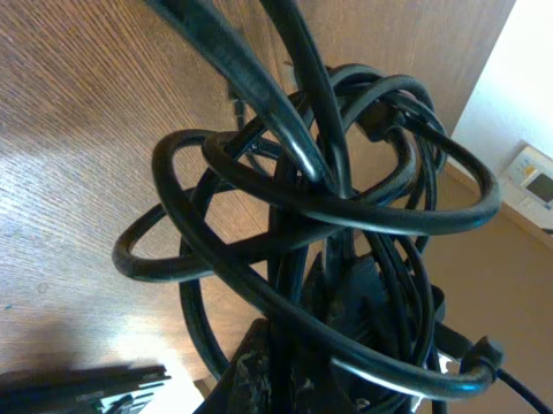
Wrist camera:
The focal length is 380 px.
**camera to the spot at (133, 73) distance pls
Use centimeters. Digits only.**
19.2

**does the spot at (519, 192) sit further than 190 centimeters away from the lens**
No

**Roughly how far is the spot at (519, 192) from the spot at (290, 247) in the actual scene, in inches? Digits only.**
35.6

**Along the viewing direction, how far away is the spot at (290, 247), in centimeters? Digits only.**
9.6

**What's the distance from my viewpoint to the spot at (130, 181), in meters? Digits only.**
0.245

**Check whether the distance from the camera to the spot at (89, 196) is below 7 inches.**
No

